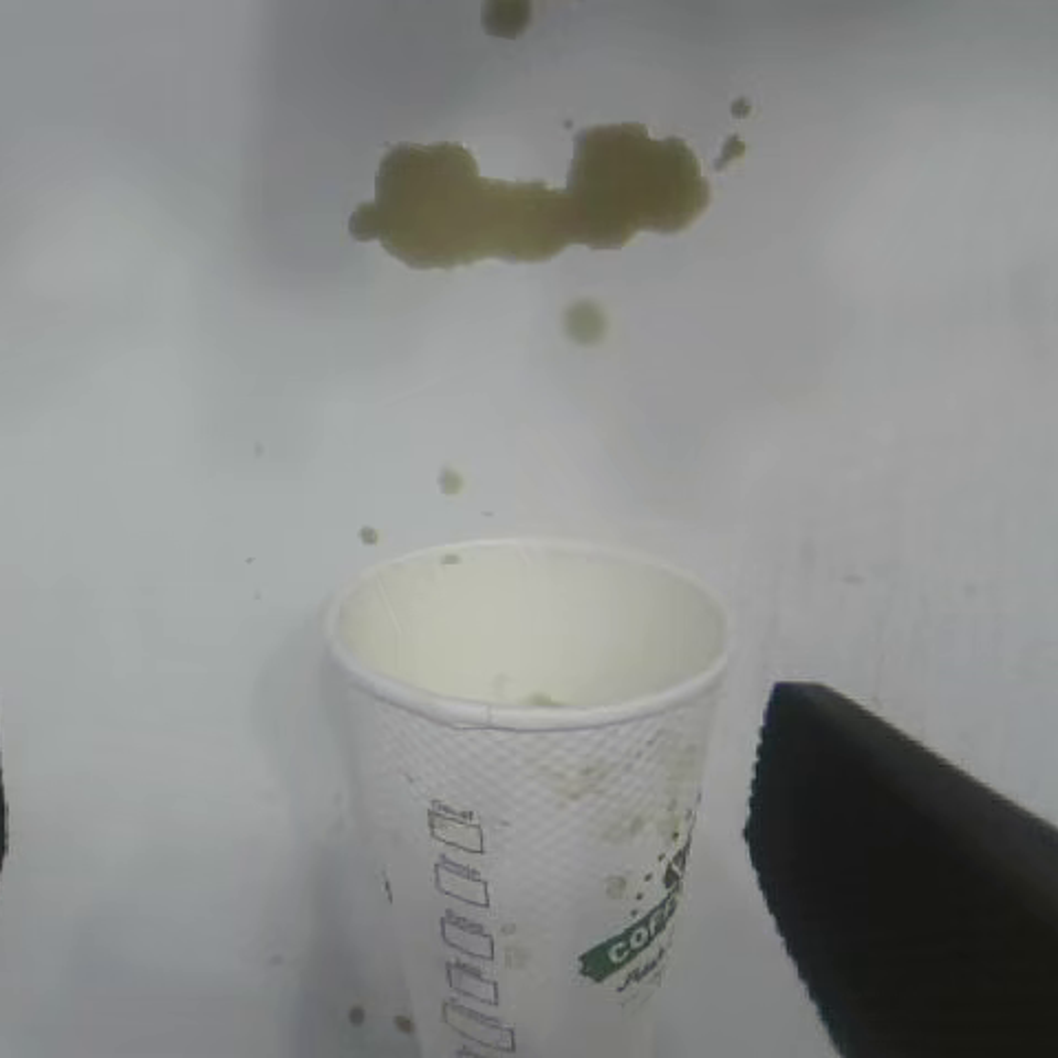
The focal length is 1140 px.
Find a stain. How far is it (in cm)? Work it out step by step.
Position in the image: (532, 201)
Opposite edges: (354, 213), (707, 179)
Span in the image = √((707 − 354)² + (213 − 179)²) = 355 px
Real span ≈ 8.3 cm
Depth = focal length × real span ÷ span in the image = 1140 × 8.3 ÷ 355 = 26.7 cm
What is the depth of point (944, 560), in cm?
26.0
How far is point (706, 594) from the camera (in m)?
0.272
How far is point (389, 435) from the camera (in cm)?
28.9
